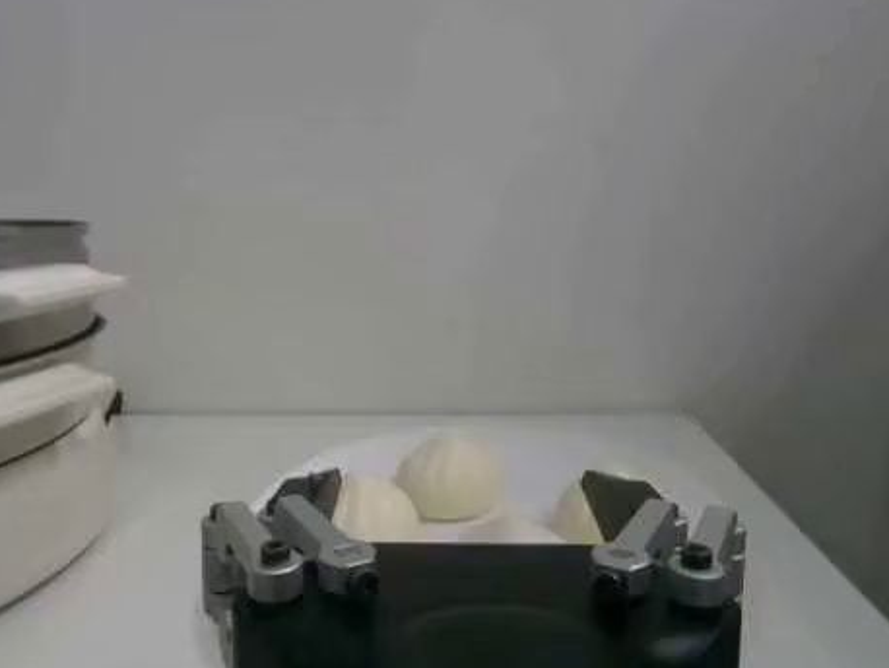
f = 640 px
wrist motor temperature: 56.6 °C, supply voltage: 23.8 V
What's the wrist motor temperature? 56.6 °C
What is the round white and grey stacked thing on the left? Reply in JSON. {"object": "stacked container or pot, possibly a steamer"}
distance from camera to the object seen at 30,288? No need to be exact. 312 millimetres
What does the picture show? A robot gripper with dark jaws is in front of several rounded, cream-white bun-like items on a white surface, with a stack of white and grey containers to the left.
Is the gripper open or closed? It's open.
